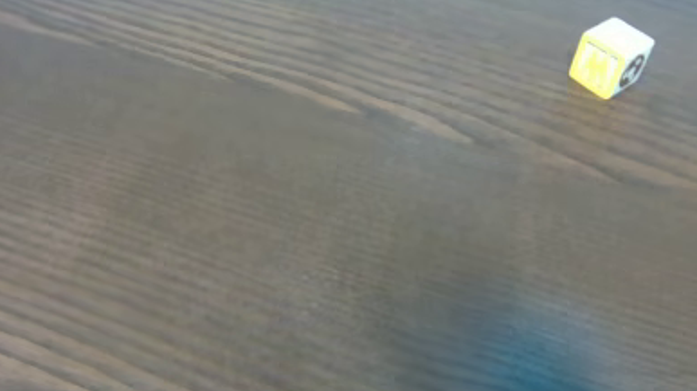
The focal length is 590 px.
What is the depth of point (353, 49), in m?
0.34
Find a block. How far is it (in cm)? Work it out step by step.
Pixel: (607, 65)
Edge pixels: (591, 89), (629, 26)
Span in the image = sqrt((629 - 591)**2 + (89 - 26)**2) = 74 px
Real span ~ 4.0 cm
Depth = focal length * real span / span in the image = 590 * 4.0 / 74 = 31.9 cm
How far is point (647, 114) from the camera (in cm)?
33.7
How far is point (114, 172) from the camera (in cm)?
26.9
